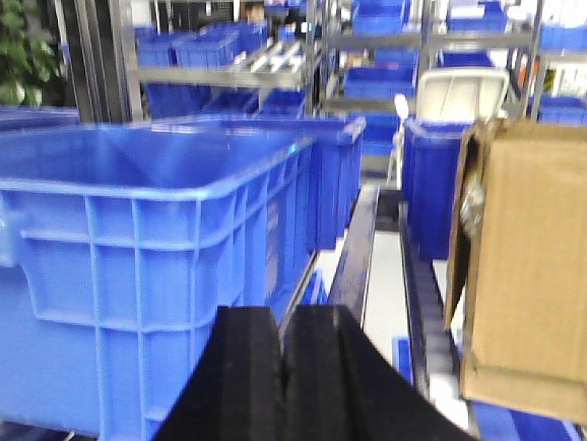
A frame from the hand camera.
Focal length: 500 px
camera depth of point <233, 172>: 26.5 inches.
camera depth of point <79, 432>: 12.6 inches.
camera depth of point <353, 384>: 3.5 inches.
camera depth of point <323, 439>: 3.1 inches.
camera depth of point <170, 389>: 11.7 inches.
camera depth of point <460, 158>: 14.2 inches.
